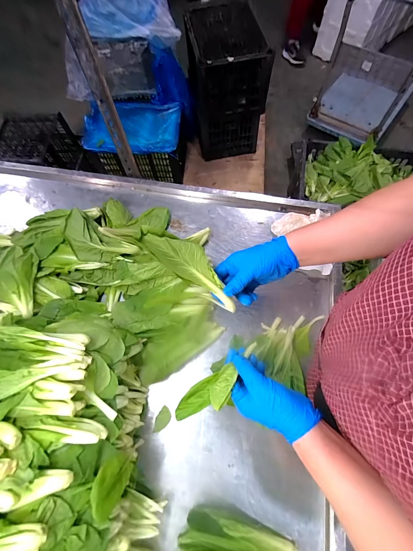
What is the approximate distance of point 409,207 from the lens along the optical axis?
0.330 metres

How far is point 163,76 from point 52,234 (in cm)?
98.3

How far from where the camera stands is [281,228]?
58.9 cm

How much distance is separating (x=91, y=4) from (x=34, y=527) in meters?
1.533

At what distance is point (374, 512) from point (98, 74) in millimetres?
707

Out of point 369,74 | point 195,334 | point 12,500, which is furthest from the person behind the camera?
point 369,74

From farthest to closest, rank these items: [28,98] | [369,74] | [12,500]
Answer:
[28,98] → [369,74] → [12,500]

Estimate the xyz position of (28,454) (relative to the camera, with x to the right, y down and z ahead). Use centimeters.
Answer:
(-22.0, 22.0, 31.5)

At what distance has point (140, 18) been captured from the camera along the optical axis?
0.974 meters

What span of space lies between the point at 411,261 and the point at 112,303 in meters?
0.503

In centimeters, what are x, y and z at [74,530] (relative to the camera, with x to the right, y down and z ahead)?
(-16.1, 30.9, 30.9)

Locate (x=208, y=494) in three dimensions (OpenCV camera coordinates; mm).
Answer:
(3, 375, 437)

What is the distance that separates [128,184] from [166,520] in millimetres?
691

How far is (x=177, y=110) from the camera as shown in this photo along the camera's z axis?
1.225m

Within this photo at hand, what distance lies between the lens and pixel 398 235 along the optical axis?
34.1 cm

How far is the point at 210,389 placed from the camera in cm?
36.9

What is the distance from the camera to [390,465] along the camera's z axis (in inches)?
8.30

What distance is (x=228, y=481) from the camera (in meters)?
0.439

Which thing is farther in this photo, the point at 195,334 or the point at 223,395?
the point at 195,334

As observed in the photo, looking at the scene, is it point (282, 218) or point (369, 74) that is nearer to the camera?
point (282, 218)

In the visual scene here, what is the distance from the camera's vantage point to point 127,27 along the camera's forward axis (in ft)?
3.172

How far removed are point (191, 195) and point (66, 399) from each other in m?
0.502

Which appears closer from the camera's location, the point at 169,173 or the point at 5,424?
the point at 5,424
